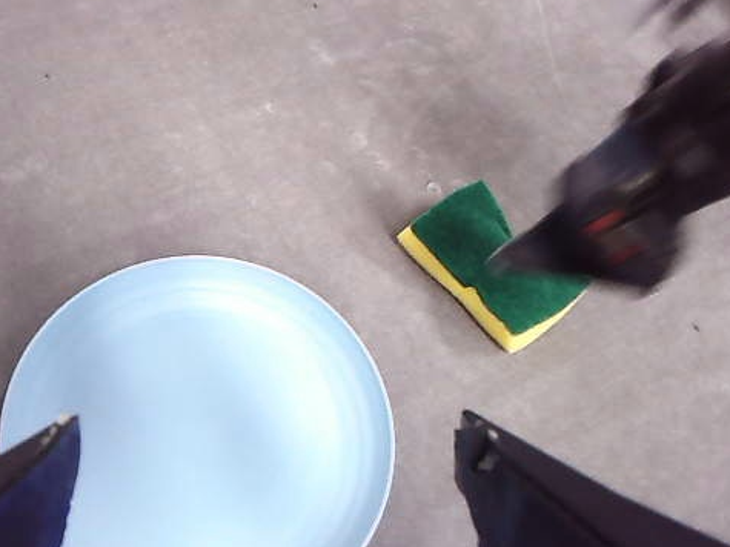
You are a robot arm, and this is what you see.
**Is the plate at (228,395) found to the left or right of the sponge in this wrist-cam image? Answer in JSON.**
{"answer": "left"}

**Does forward motion of 40 centimetres put the gripper's fingertips on the near side of the point level with the sponge? Answer in JSON.**
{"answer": false}

**On the screen, which way vertically is the plate at (228,395) from the sponge? Up or down? Answer in JSON.**
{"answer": "down"}

**Will the fingertips stop short of the plate at (228,395) if the gripper is pushed forward 9.8 centimetres? Answer in JSON.**
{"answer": true}

